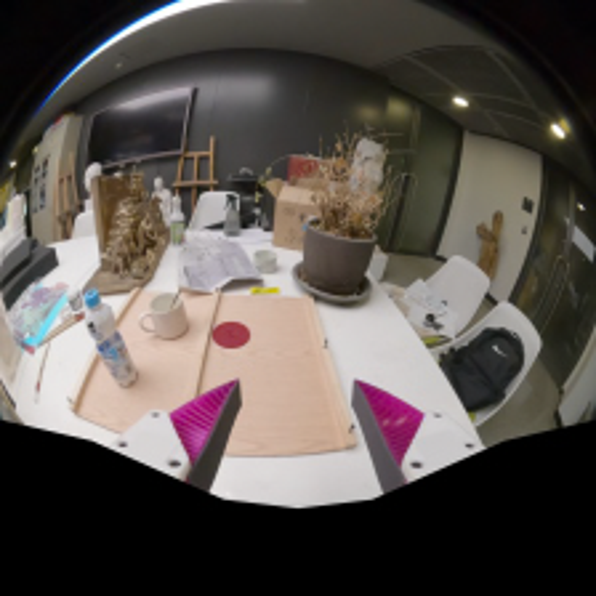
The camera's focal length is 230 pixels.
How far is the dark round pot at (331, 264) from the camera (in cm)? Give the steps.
True size ≈ 18.4 cm
Opposite edges: (305, 256), (365, 268)
Size in pixels = sqrt((365 - 305)^2 + (268 - 256)^2) = 61 px
Depth = focal length * true size / size in pixels = 230 * 18.4 / 61 = 69.4 cm
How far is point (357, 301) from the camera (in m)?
0.741
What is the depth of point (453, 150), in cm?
257.9
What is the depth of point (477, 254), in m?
2.866
